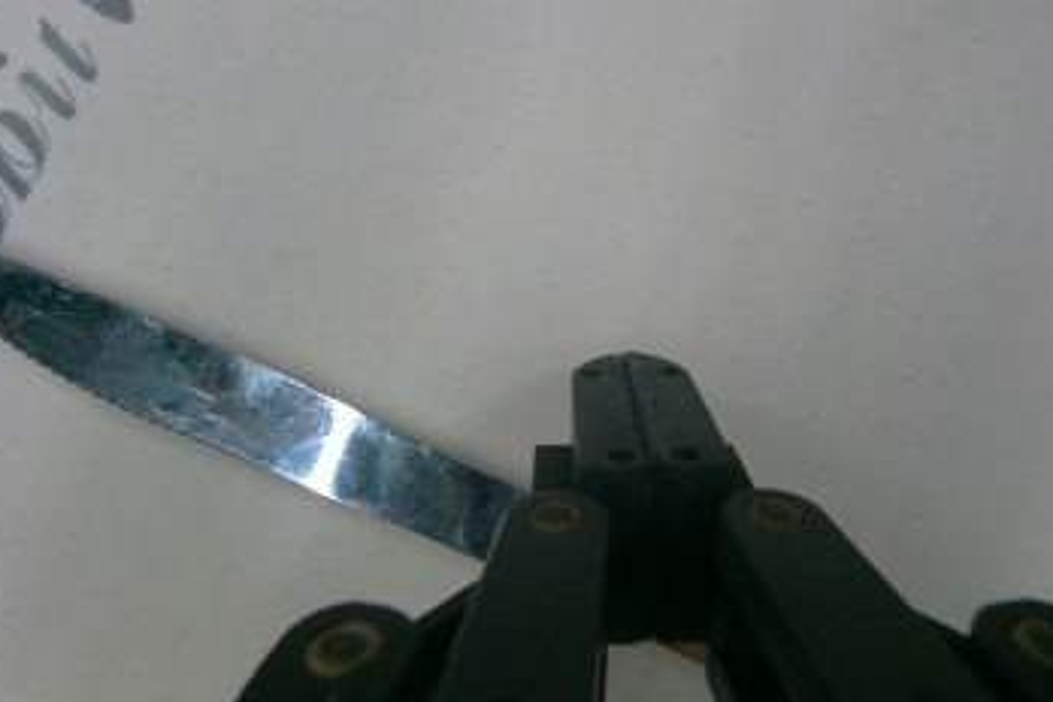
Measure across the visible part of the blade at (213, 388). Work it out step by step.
Real size ~ 1.5 cm
Edge pixels: (192, 436), (229, 353)
Size in pixels = sqrt((229 - 192)**2 + (436 - 353)**2) = 91 px
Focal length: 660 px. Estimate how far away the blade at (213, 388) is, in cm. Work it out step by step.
Depth = focal length * real size / size in pixels = 660 * 1.5 / 91 = 10.9 cm
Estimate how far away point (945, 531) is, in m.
0.12
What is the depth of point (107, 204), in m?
0.12
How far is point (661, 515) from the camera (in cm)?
7.7
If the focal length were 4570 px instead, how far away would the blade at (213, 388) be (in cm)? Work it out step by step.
Depth = focal length * real size / size in pixels = 4570 * 1.5 / 91 = 75.3 cm
